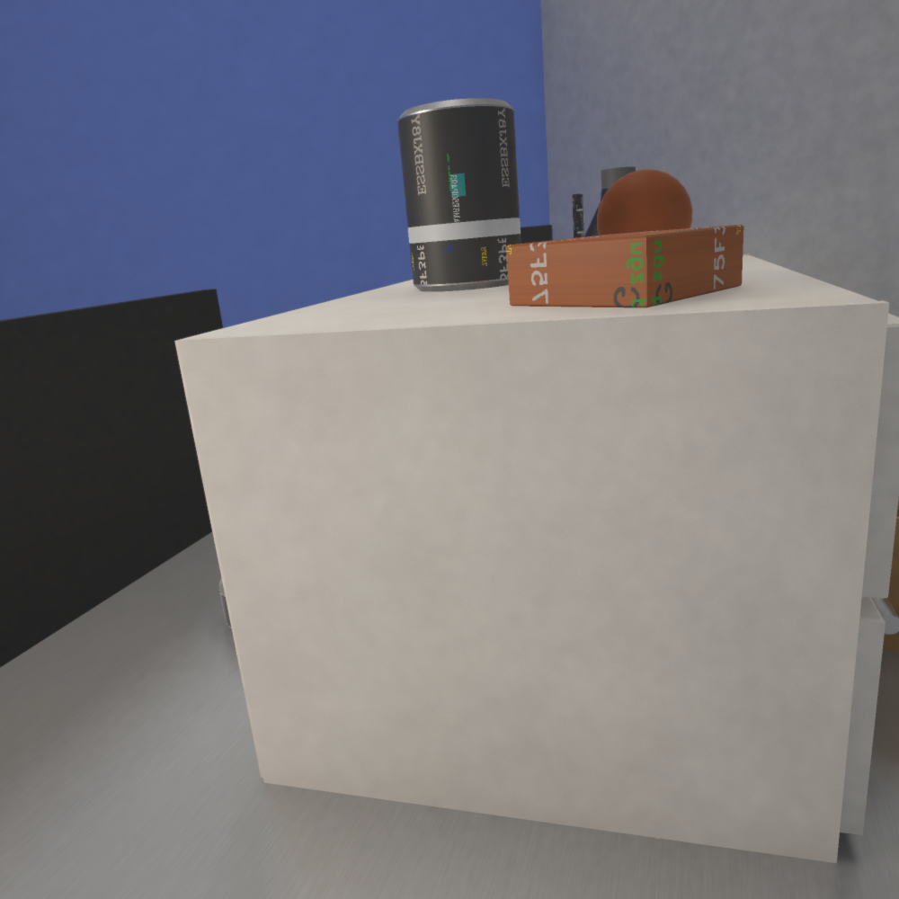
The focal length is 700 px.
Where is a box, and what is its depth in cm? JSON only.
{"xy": [626, 268], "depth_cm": 27.7}
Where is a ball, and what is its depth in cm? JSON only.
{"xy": [645, 204], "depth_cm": 47.6}
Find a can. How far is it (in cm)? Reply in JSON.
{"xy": [459, 192], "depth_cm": 42.6}
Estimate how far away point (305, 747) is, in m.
0.356
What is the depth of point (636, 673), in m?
0.295
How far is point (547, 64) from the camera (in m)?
4.200
